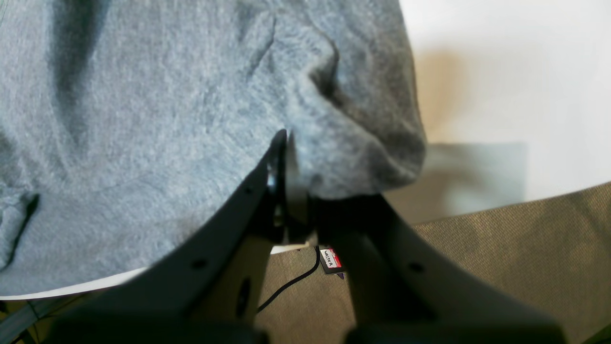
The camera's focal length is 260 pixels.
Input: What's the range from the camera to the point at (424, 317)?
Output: 4.9 cm.
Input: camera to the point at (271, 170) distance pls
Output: 8.8 cm.
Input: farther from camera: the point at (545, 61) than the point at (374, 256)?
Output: Yes.
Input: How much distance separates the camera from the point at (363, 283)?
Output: 7.3 cm.
